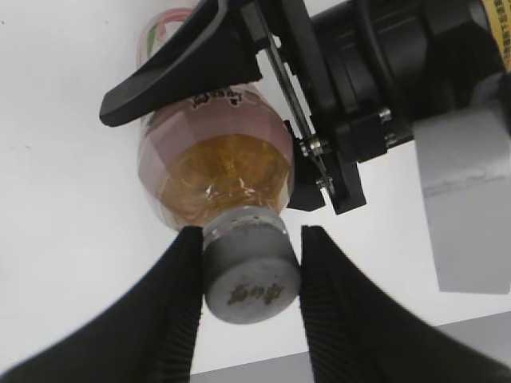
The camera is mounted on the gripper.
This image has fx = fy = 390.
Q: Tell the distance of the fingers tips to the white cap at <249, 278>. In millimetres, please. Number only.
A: 12
